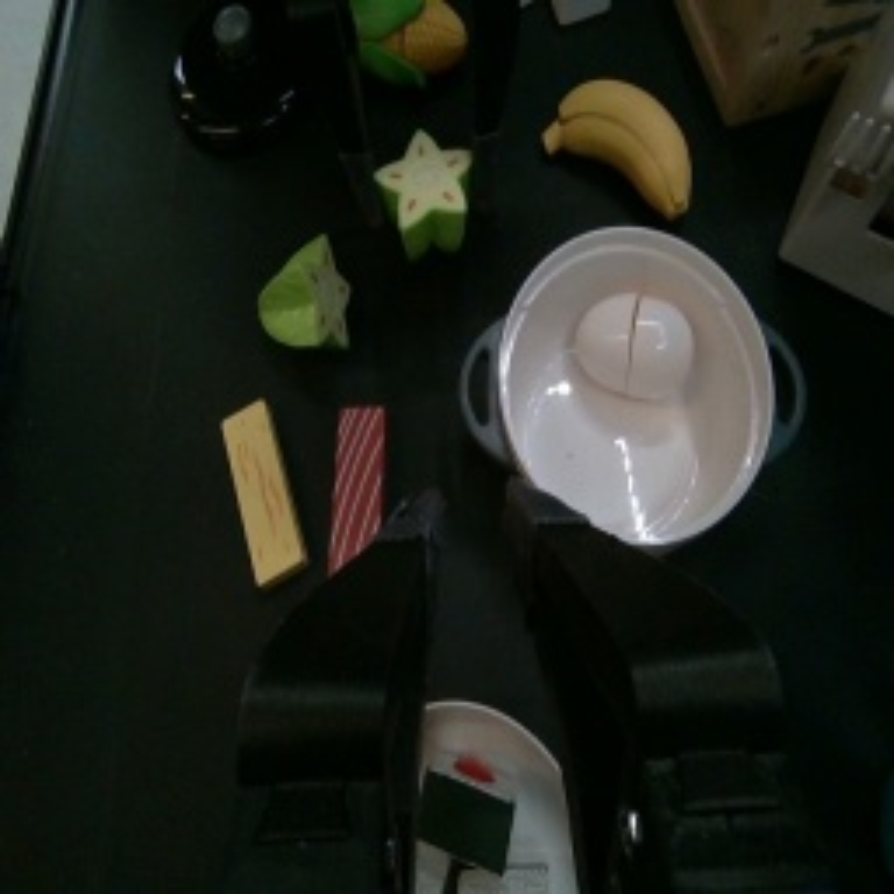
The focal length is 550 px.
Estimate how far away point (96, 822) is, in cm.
24.1
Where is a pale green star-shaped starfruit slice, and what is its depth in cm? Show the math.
Position in the image: (302, 305)
Edges: (263, 291), (347, 291)
Span in the image = 347 - 263 = 84 px
Actual span ≈ 4.5 cm
Depth = focal length · actual span / span in the image = 550 · 4.5 / 84 = 29.5 cm
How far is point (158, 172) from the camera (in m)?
0.367
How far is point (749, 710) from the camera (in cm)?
7.1
